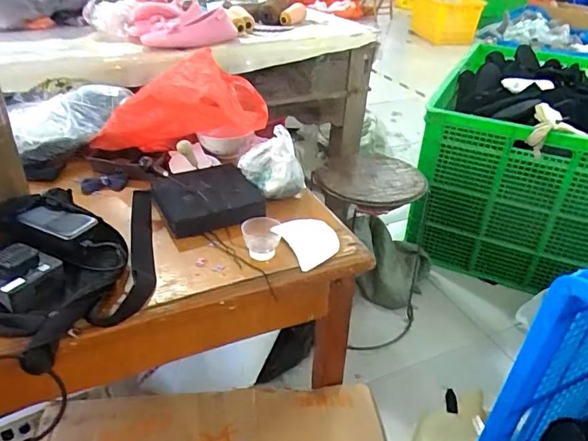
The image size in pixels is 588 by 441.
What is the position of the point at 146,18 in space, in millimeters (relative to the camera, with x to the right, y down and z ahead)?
(-347, -477, 1114)

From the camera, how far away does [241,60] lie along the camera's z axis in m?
1.116

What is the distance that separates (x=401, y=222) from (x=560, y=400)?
1041 millimetres

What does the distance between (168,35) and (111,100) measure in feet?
0.691

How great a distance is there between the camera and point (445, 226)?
4.991ft

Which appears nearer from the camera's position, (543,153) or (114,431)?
(114,431)

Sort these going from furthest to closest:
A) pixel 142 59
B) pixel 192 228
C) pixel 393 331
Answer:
1. pixel 393 331
2. pixel 142 59
3. pixel 192 228

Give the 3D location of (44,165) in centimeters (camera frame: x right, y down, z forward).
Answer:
(-45.0, -10.0, 85.2)

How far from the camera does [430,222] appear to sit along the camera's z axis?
154.1 cm

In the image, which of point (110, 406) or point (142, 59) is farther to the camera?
point (142, 59)

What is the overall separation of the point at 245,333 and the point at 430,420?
0.621m

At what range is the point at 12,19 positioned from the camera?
1.215 m

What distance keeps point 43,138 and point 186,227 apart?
0.374 m

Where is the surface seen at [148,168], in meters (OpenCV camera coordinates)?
(-0.229, -0.083, 0.744)

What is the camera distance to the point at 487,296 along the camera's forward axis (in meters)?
1.569

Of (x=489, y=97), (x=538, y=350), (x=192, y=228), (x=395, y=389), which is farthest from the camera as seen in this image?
(x=489, y=97)

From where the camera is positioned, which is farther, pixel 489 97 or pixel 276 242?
pixel 489 97

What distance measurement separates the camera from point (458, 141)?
1340 millimetres

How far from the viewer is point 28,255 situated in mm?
580

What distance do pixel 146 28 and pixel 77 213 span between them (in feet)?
2.085

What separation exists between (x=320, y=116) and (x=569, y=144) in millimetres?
659

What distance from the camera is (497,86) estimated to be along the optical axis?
1636 mm

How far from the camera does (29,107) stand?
92.9 cm
